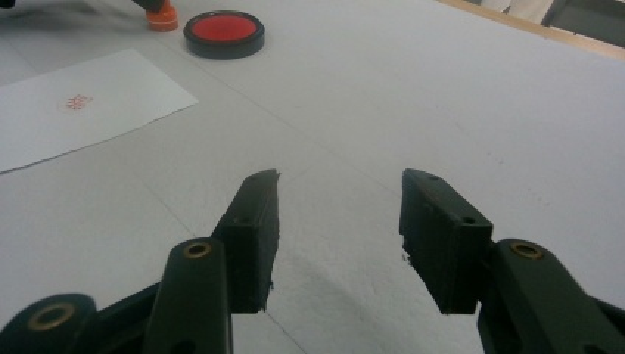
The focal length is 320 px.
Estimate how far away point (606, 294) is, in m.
0.141
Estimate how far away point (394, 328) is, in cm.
13.0
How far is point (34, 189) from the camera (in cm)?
16.5
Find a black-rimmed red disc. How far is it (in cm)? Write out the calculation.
Position in the image: (224, 33)
Edges: (184, 34), (263, 34)
Apparent span = 263 − 184 = 79 px
Physical span ≈ 6.4 cm
Distance from the camera = focal length × physical span / apparent span = 320 × 6.4 / 79 = 25.9 cm
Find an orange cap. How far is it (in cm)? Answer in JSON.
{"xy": [164, 18], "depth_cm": 28.6}
